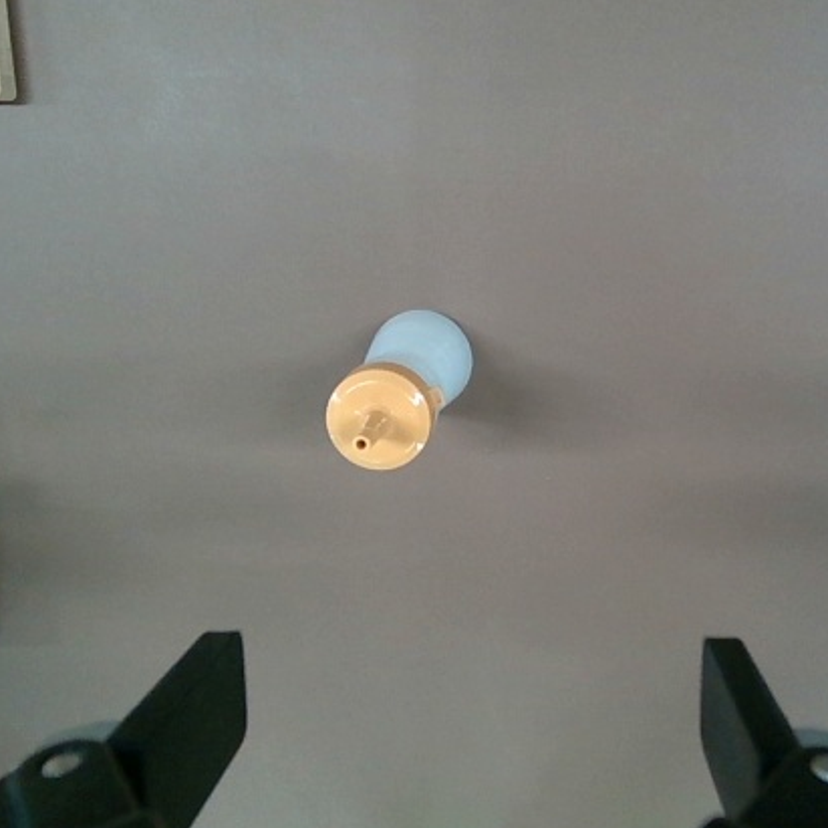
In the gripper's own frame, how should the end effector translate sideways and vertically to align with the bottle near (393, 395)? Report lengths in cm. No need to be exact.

6 centimetres to the left and 2 centimetres up

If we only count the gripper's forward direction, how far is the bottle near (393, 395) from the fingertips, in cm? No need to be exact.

23 centimetres

